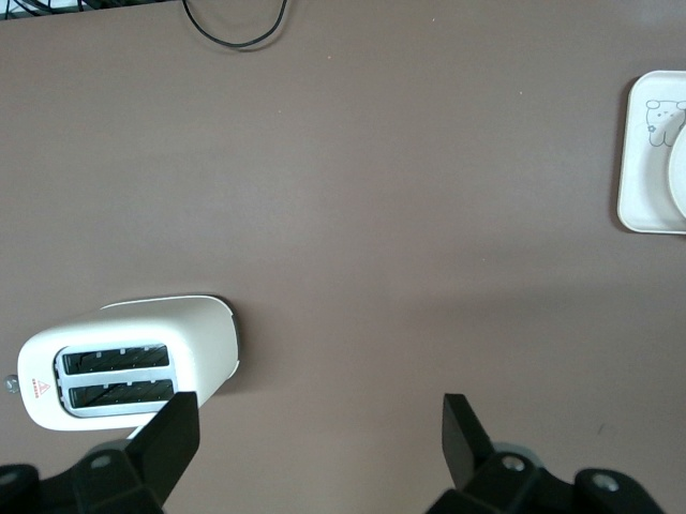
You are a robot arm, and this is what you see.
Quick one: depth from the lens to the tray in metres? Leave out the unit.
0.583
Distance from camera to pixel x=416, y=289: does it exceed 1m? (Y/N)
N
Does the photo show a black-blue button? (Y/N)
N
